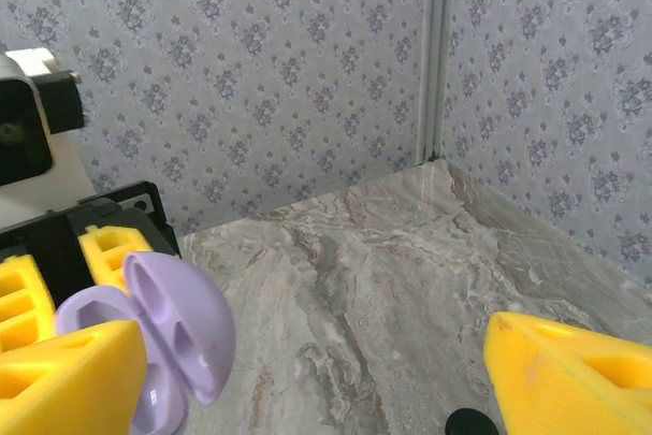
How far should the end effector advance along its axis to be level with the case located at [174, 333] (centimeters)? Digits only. 1.0
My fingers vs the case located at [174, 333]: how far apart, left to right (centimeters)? left: 3.6
